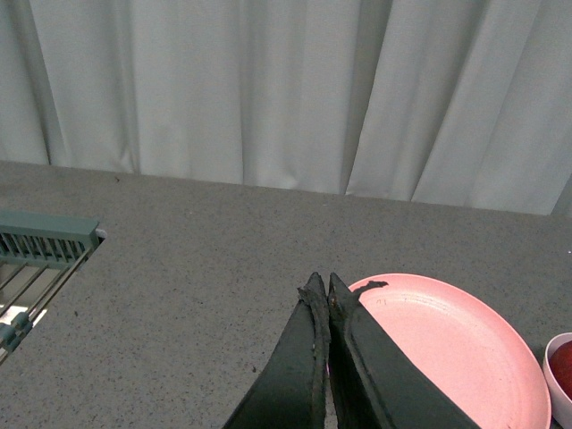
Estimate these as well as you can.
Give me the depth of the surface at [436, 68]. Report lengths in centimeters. Approx. 55 centimeters.
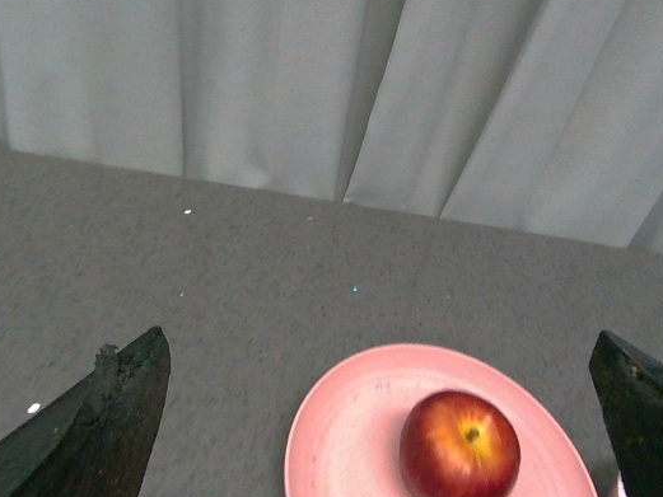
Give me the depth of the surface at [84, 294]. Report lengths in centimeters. Approx. 46 centimeters.
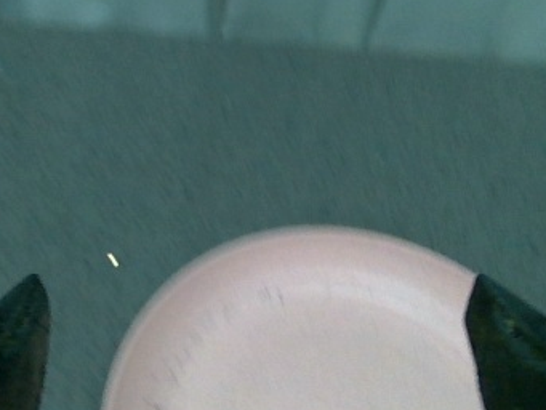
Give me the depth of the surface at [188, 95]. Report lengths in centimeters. Approx. 49 centimeters.
